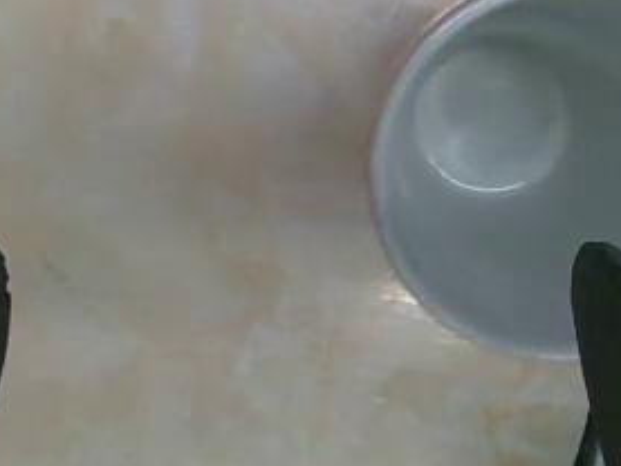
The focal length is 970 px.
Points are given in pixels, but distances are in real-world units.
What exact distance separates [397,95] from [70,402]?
150mm

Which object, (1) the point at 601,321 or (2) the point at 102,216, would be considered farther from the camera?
(2) the point at 102,216

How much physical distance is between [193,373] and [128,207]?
48mm

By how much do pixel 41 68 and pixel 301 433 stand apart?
120 mm

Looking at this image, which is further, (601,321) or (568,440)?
(568,440)

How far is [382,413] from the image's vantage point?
0.882ft

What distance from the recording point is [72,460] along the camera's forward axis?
0.899ft

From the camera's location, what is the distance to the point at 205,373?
0.268 m

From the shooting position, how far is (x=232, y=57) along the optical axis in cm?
25.0

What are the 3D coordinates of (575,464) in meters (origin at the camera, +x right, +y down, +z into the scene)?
(0.072, 0.062, 0.271)

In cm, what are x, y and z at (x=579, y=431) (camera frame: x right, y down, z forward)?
(7.3, 5.3, 26.9)

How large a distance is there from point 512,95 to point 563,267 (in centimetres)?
6.0

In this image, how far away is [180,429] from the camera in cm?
27.1

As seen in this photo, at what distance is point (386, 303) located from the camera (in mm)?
262

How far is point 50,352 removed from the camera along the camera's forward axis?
268 millimetres

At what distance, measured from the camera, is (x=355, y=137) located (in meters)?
0.253

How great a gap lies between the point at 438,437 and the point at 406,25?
11.2 centimetres

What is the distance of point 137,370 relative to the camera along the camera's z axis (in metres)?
0.268

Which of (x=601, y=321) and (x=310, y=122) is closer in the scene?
(x=601, y=321)

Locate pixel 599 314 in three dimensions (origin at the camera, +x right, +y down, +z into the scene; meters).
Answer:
(0.041, 0.011, 0.139)

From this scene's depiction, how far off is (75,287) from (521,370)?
0.400 feet
